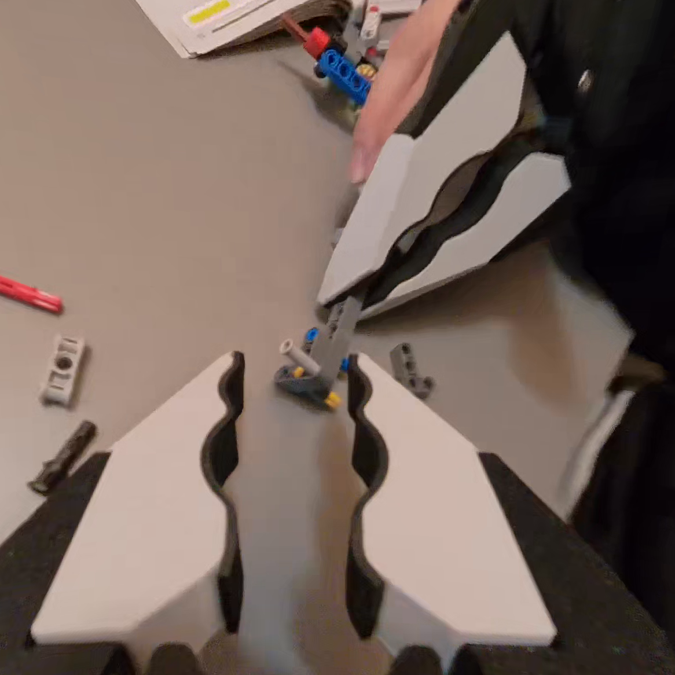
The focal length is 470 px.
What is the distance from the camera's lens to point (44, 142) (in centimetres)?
17.7

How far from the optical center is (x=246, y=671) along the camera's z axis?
123mm

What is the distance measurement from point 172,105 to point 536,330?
0.709 feet

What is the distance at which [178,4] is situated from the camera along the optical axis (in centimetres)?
24.4

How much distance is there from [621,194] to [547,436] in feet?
0.440

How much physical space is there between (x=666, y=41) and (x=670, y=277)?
0.493 feet

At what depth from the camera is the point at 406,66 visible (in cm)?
19.9

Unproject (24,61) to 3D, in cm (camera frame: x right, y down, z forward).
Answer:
(-12.2, -10.3, 19.0)

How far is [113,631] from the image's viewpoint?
55mm

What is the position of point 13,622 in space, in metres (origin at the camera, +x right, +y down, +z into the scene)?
(-0.045, 0.039, 0.055)

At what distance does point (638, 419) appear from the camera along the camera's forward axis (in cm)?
33.4

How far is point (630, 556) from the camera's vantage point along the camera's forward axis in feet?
0.816

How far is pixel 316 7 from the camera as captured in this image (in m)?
0.284

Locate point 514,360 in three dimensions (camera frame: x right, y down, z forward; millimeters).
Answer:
(91, 16, 253)

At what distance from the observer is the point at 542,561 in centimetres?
7.2
